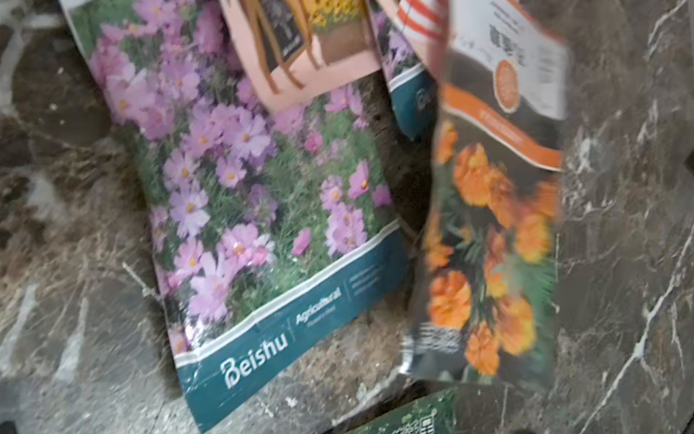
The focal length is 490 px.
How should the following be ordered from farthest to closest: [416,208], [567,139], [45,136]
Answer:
1. [567,139]
2. [416,208]
3. [45,136]

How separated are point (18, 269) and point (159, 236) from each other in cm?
4.0

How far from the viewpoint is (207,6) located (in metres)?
0.152

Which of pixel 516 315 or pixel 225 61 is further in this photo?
pixel 516 315

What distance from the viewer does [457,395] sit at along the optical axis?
269mm

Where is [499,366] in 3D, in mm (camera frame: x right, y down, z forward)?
(65, 62, 244)

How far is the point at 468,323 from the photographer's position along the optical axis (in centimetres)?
23.0

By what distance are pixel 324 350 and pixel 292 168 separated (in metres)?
0.072

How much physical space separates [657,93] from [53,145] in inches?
17.34

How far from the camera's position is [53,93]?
127 millimetres

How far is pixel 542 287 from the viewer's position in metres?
0.271

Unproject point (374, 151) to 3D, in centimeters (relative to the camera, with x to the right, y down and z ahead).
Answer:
(1.0, -2.7, 21.3)

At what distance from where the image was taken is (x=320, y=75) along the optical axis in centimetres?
17.7

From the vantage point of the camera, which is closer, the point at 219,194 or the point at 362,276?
the point at 219,194

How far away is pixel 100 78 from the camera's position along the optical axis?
0.129 m

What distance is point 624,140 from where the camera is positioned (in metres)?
0.389

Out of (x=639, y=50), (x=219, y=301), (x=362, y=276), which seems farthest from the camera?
(x=639, y=50)

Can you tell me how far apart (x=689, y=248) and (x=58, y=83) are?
514 millimetres

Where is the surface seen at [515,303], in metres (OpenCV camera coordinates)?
(0.076, 0.037, 0.254)

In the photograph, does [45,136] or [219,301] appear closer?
[45,136]

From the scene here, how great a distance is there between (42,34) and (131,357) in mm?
95

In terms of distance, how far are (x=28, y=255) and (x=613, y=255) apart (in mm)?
370

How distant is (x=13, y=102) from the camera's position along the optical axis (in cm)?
12.0
